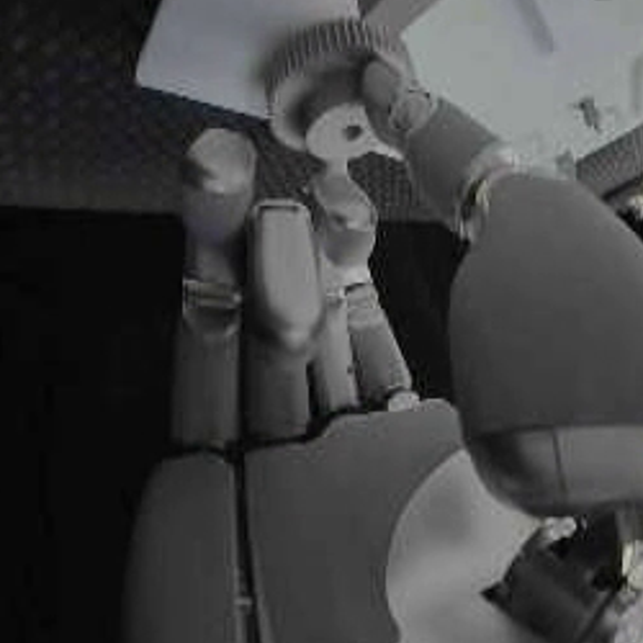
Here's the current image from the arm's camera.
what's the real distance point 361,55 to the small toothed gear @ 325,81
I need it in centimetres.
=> It's about 1.6 cm.
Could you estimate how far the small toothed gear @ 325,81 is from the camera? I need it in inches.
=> The small toothed gear @ 325,81 sits about 4.5 in away.
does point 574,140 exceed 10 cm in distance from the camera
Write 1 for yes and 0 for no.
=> 1
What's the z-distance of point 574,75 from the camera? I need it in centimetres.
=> Roughly 13.7 cm.
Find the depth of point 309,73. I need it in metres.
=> 0.110 m or so.
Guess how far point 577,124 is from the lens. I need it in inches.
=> Looks like 7.9 in.
